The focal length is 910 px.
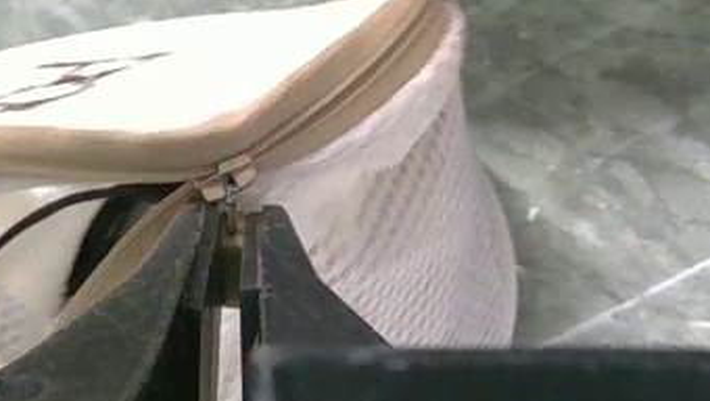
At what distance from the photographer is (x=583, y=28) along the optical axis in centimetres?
29.0

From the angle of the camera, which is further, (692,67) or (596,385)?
(692,67)

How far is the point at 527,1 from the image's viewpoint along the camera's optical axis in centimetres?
29.9

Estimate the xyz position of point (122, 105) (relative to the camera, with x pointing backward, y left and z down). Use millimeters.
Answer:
(-152, 40, -16)

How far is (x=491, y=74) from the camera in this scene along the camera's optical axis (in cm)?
30.2

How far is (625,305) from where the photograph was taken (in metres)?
0.274

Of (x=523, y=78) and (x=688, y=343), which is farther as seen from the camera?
(x=523, y=78)

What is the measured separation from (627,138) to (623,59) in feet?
0.082

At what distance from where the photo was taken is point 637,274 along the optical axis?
0.900 feet

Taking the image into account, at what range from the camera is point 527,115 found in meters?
0.295

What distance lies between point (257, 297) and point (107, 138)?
5.0 centimetres

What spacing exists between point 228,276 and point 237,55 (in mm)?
54

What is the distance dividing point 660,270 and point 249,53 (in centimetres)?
16.2

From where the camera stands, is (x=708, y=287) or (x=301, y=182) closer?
(x=301, y=182)

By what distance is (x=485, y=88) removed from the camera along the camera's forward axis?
30.2 cm

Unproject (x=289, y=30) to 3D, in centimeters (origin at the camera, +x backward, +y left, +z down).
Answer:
(-16.2, 1.2, -3.1)

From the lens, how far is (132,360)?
0.273 ft
